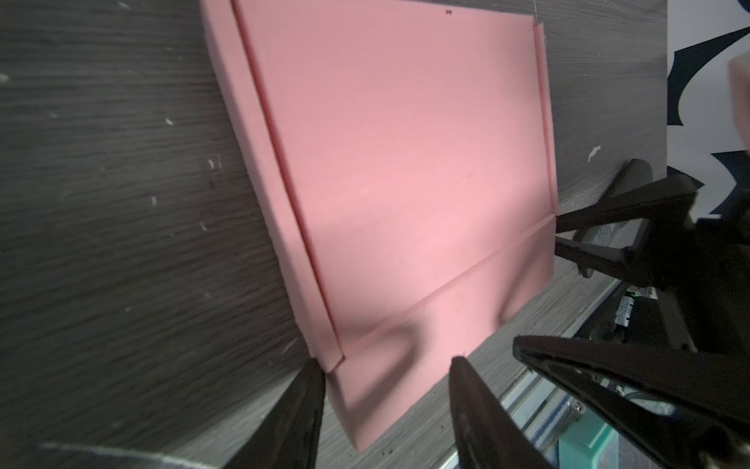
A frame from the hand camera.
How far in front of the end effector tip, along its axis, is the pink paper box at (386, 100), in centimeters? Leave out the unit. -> 3.7
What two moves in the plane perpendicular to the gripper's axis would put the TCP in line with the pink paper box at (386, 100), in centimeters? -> 0.2 to the right, then 8.3 up
